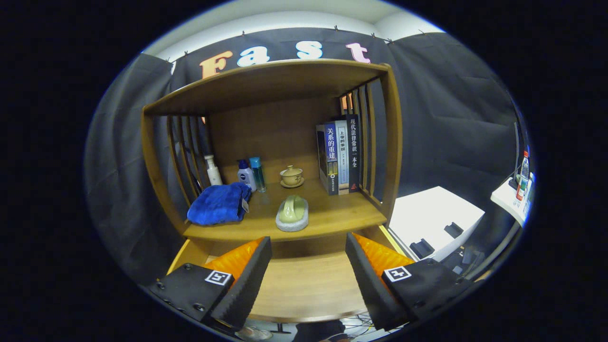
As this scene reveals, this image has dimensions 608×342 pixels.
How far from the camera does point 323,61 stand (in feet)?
0.678

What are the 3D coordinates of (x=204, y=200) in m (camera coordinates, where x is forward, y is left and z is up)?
(0.396, 0.315, -0.082)

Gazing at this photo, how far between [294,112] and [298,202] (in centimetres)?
40.5

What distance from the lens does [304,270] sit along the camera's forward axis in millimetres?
339

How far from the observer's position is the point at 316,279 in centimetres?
30.7

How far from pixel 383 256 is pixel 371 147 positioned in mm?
341

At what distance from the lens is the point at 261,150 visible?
611 millimetres

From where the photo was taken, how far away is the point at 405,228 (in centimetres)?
45.0

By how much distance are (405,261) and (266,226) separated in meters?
0.339

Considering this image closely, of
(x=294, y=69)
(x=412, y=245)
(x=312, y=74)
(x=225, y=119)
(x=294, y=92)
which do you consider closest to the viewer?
(x=294, y=69)

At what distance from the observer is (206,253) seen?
0.360 meters

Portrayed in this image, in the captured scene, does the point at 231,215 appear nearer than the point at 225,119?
Yes

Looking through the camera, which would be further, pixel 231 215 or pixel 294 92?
pixel 294 92

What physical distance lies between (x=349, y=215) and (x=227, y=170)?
0.546 m

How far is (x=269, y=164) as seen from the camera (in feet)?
2.082

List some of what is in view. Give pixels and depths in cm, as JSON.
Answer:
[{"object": "pulled-out wooden drawer", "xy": [304, 284], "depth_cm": 29.1}, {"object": "folded blue cloth", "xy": [219, 204], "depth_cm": 38.1}, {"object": "small blue-capped bottle", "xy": [246, 175], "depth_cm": 55.1}, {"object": "white box", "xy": [435, 219], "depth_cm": 44.2}, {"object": "saucer", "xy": [290, 186], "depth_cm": 58.1}, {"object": "white pump bottle", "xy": [213, 171], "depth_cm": 51.2}]

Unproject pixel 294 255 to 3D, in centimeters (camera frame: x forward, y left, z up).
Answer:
(39.6, 4.0, -26.1)

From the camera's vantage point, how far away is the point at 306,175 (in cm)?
67.0
